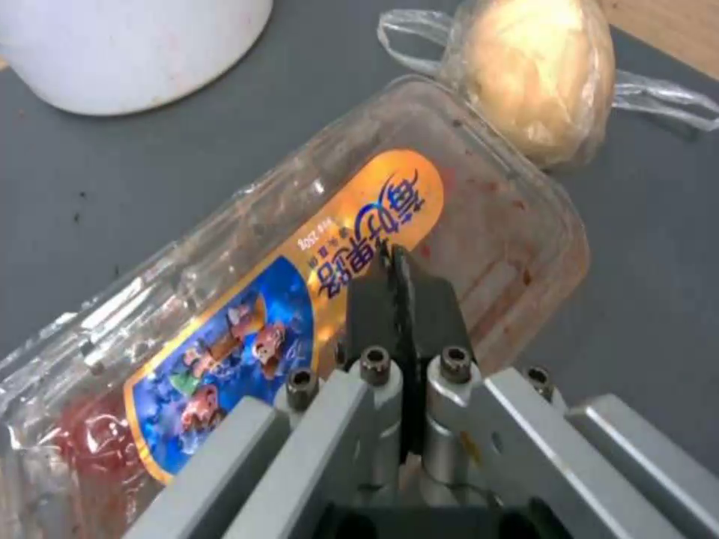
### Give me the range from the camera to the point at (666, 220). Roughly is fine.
Roughly 18 cm.

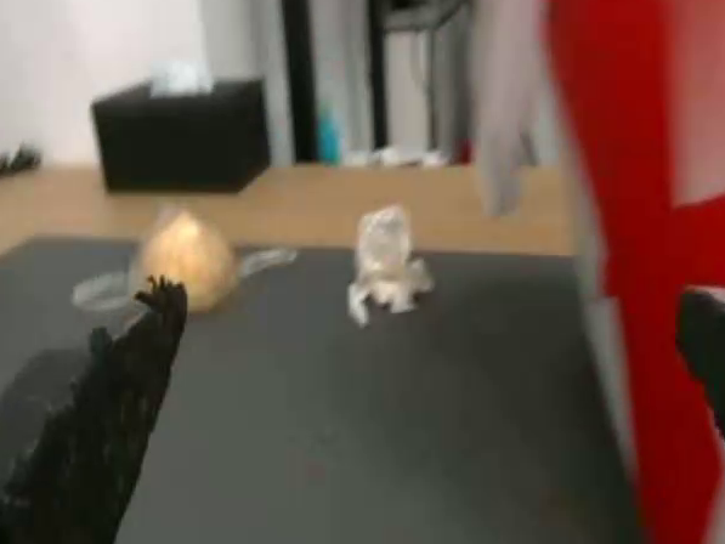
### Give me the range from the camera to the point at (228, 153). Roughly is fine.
Roughly 76 cm.

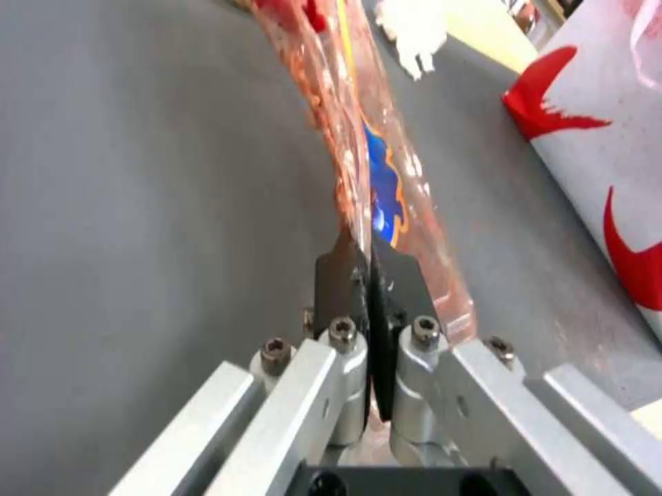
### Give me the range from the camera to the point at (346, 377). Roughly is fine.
Roughly 9 cm.

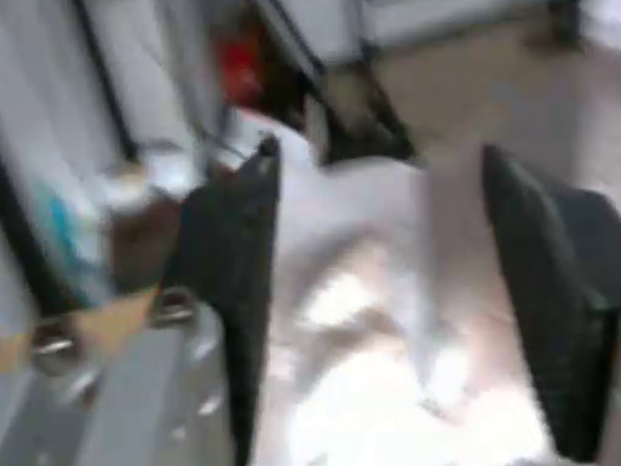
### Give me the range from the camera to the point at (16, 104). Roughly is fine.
Roughly 104 cm.

